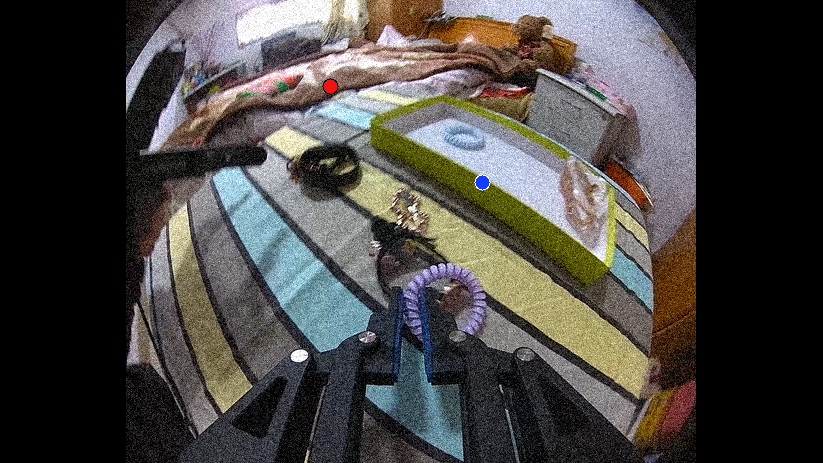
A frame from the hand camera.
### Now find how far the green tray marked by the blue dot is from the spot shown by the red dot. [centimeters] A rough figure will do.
64 centimetres

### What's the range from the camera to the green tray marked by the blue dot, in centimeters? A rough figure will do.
17 centimetres

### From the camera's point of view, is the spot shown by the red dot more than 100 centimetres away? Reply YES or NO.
NO

